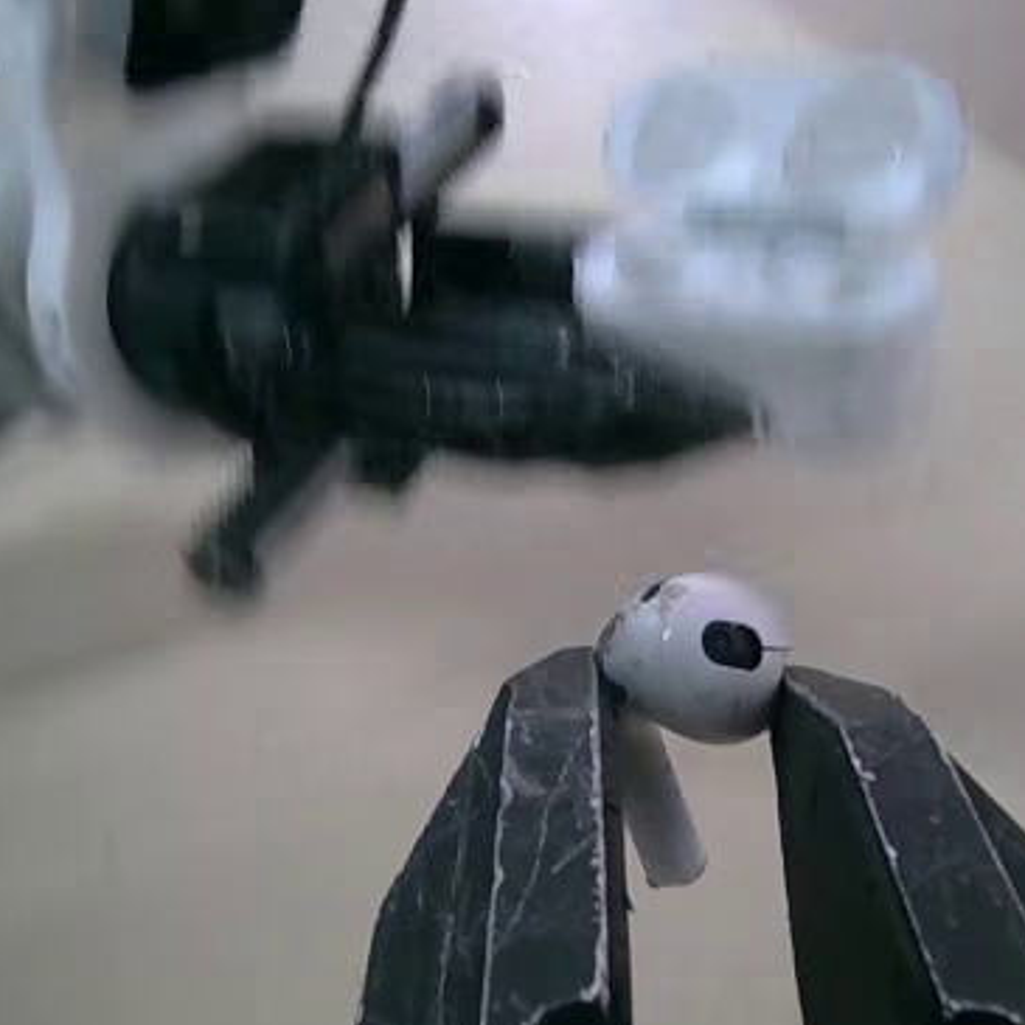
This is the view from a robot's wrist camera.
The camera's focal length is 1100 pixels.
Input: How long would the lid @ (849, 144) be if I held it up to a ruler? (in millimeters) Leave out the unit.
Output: 49
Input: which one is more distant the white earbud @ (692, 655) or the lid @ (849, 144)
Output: lid
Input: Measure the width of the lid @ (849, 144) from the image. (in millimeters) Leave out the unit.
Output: 21
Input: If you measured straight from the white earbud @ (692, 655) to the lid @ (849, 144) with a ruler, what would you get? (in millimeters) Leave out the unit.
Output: 86
